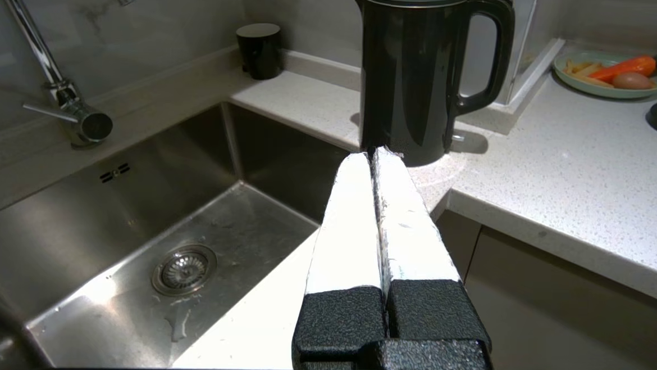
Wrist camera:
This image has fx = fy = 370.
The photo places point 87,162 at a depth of 23.2 inches.
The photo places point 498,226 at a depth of 18.9 inches.
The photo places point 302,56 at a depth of 31.3 inches.
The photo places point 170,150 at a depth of 27.3 inches.
